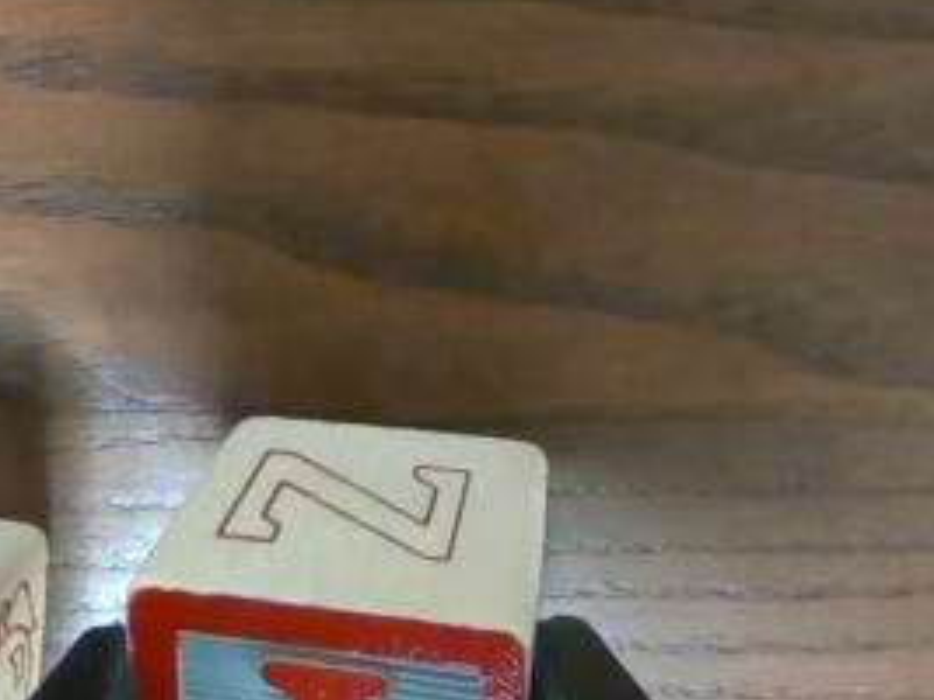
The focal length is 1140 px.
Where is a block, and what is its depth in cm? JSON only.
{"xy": [337, 582], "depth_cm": 8.4}
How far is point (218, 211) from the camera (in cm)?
12.0
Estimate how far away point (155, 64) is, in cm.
11.8
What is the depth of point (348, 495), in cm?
9.7
